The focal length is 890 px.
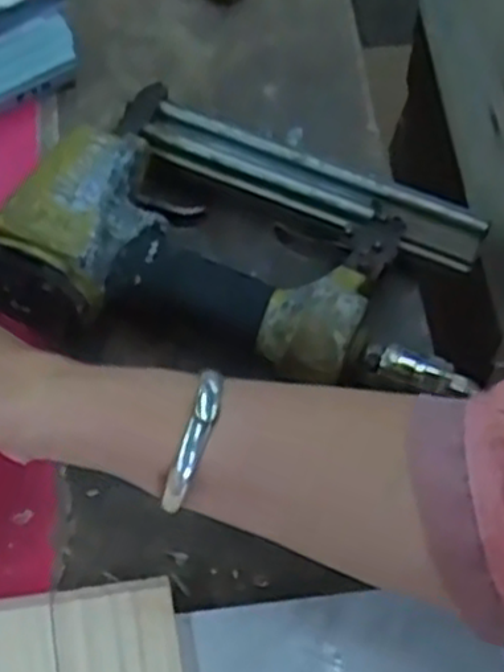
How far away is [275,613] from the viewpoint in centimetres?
41.6

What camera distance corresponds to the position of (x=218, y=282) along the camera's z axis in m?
0.475

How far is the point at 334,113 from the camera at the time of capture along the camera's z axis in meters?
0.573

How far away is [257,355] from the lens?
0.478 meters

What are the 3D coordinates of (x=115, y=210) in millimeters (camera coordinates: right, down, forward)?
(-71, -62, 479)

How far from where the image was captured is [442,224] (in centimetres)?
51.5

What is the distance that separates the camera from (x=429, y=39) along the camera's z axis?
695mm

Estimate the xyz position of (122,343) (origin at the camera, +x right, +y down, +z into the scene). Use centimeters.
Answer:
(-7.3, 0.5, 50.6)

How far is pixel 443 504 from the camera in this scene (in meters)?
0.329

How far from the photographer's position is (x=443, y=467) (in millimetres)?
338

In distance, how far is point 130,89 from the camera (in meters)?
0.589

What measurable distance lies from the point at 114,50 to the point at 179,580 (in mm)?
345

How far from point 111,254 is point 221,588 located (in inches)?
6.99

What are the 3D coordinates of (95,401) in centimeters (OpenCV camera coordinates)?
(-6.2, 2.6, 35.3)
